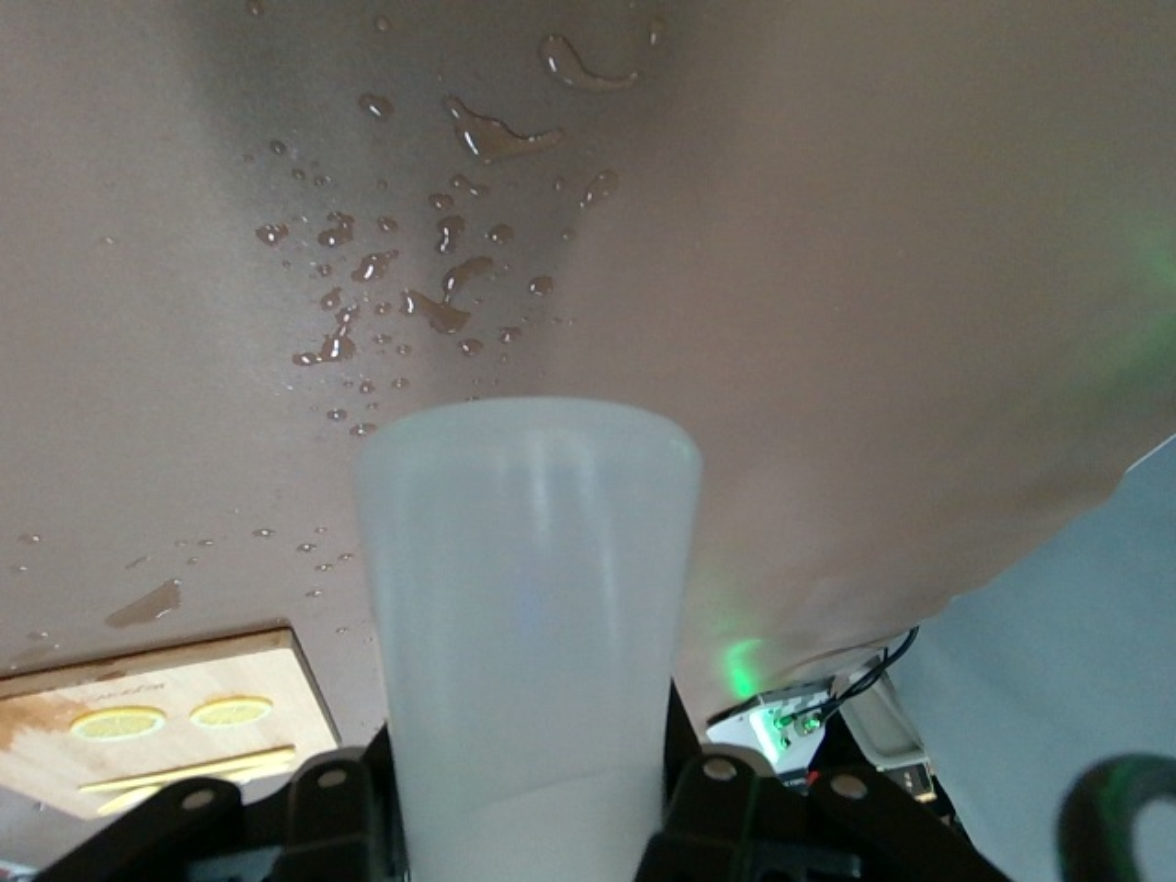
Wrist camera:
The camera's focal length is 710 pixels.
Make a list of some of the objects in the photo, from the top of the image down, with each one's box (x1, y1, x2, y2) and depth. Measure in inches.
1. wooden cutting board: [0, 628, 338, 818], 20.8 in
2. white electronic device: [706, 684, 831, 777], 46.3 in
3. lemon slice: [189, 696, 272, 728], 21.8 in
4. lemon slice: [70, 706, 165, 742], 20.6 in

